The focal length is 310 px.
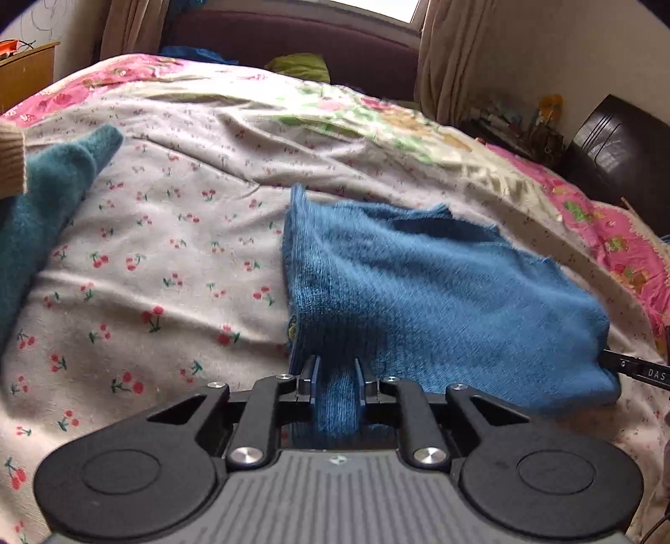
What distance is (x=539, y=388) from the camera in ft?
0.57

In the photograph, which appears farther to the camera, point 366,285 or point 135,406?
point 366,285

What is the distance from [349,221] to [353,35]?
1.93 m

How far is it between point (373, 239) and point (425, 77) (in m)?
1.88

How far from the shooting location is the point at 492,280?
9.76 inches

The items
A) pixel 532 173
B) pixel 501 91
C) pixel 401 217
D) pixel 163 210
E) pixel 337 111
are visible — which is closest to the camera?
pixel 163 210

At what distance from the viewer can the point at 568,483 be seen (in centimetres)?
4.1

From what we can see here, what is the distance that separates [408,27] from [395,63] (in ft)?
1.18

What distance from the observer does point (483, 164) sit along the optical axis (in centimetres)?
63.5

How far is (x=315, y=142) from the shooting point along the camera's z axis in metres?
0.42

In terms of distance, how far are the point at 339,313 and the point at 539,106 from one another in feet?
6.63

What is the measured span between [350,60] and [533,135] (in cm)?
116.6

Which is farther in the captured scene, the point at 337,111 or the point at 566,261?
the point at 337,111

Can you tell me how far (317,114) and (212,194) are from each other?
0.35 metres

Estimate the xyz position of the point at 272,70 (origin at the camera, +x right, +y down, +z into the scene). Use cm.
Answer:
(-38.2, -128.6, 146.3)

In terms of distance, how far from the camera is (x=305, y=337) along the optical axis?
0.16 metres

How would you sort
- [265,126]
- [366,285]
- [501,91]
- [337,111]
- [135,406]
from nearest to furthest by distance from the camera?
[135,406] → [366,285] → [265,126] → [337,111] → [501,91]

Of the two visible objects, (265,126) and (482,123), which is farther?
(482,123)

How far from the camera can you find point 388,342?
17.9 cm

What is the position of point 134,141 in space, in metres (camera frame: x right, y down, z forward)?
(-0.217, -0.160, 0.252)

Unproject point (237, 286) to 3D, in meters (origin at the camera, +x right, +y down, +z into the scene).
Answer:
(-0.068, -0.003, 0.204)

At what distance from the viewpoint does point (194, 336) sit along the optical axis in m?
0.16

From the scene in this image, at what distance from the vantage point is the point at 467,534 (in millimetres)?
37
